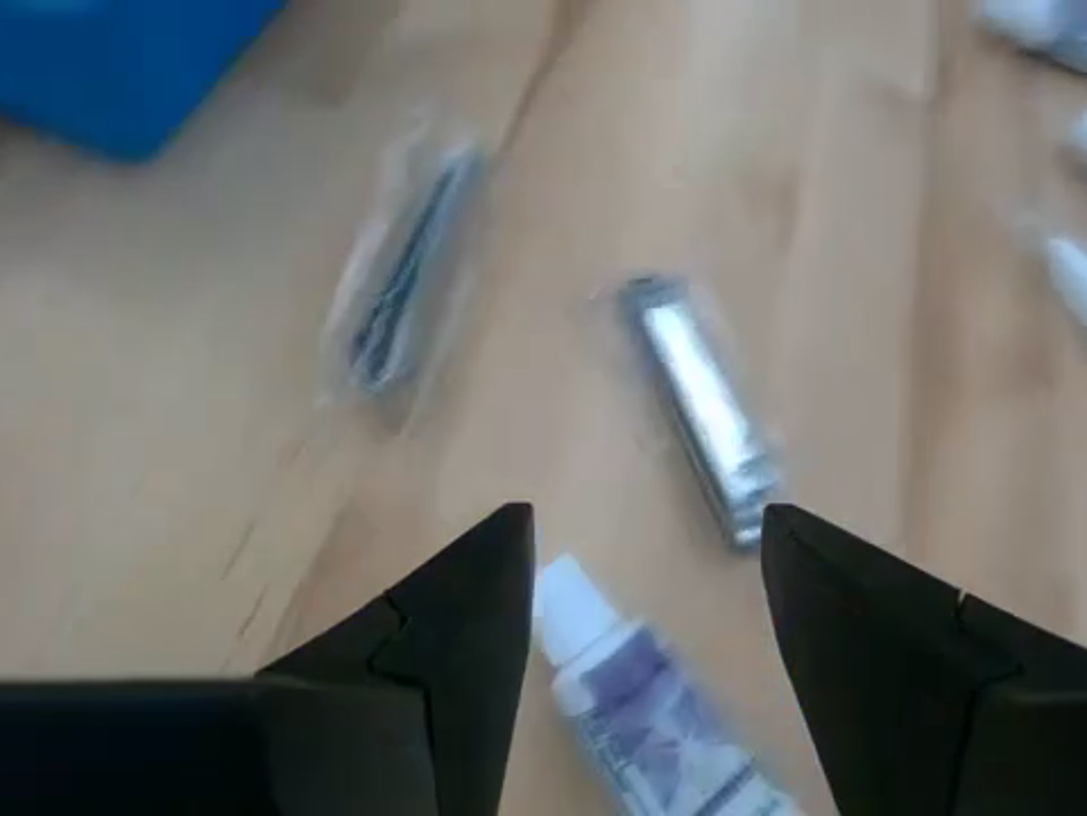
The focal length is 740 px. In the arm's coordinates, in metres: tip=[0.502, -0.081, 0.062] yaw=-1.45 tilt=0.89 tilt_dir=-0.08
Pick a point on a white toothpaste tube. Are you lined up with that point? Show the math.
White toothpaste tube: at (637, 724)
Spot straight below the gripper: (586, 615)
Offset right in the image ≈ 0.011 m
Offset up in the image ≈ -0.019 m
Image right, in the arm's axes = (cos(yaw), sin(yaw)) = (cos(-1.45), sin(-1.45)) = (0.121, -0.993)
Image up, in the arm's axes = (-sin(yaw), cos(yaw)) = (0.993, 0.121)
Move = offset right × image right + offset up × image up = 0.011 × (0.121, -0.993) + (-0.019) × (0.993, 0.121) = (-0.018, -0.013) m
New position = tip + move = (0.502, -0.081) + (-0.018, -0.013) = (0.484, -0.094) m
Length of the move = √((-0.018)² + (-0.013)²) = 0.022 m
Lined up (within 0.02 m)? 0.022 ≥ 0.02, so no
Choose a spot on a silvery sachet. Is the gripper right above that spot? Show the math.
Silvery sachet: at (698, 413)
Spot straight below the gripper: (586, 615)
Offset right in the image ≈ 0.031 m
Offset up in the image ≈ 0.054 m
Image right, in the arm's axes = (cos(yaw), sin(yaw)) = (cos(-1.45), sin(-1.45)) = (0.121, -0.993)
Image up, in the arm's axes = (-sin(yaw), cos(yaw)) = (0.993, 0.121)
Move = offset right × image right + offset up × image up = 0.031 × (0.121, -0.993) + 0.054 × (0.993, 0.121) = (0.057, -0.024) m
New position = tip + move = (0.502, -0.081) + (0.057, -0.024) = (0.559, -0.105) m
Length of the move = √(0.057² + (-0.024)²) = 0.062 m
Lined up (within 0.02 m)? 0.062 ≥ 0.02, so no
